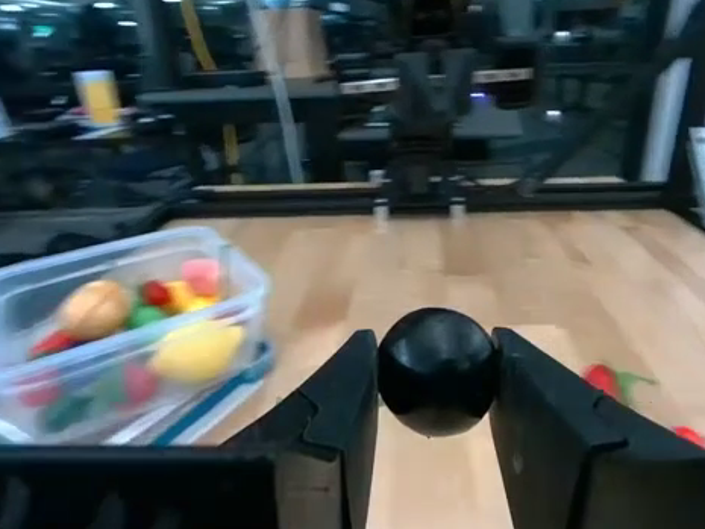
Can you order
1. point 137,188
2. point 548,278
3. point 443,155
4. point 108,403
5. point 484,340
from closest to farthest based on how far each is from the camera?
point 484,340 → point 108,403 → point 548,278 → point 443,155 → point 137,188

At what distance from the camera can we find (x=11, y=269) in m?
0.39

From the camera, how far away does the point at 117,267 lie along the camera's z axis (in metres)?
0.42

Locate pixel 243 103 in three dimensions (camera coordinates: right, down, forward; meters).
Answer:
(-0.220, -0.328, 1.020)

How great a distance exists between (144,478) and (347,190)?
727 millimetres

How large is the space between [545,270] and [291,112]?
26.55 inches

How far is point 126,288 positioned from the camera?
377 millimetres

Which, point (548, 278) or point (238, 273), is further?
point (548, 278)

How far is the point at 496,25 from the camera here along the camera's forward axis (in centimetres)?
43.2

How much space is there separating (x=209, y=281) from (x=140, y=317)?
0.06 metres

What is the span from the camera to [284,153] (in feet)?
3.40

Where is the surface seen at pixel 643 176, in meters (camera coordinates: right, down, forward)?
(0.417, -0.126, 0.670)

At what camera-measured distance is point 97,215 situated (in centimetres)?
334.0

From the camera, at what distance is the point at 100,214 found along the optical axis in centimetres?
335.4

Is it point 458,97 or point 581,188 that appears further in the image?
point 581,188

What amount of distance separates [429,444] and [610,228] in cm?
44.1

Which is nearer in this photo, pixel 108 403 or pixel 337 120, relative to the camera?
pixel 108 403

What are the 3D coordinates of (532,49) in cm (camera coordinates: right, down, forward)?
(16.2, -19.3, 42.7)

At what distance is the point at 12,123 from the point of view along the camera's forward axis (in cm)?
195.0

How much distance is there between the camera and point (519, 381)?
79mm

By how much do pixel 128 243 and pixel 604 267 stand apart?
456mm

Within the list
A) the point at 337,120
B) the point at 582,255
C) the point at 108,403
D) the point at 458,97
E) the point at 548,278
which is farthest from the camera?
the point at 337,120

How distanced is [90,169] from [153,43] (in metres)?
2.56
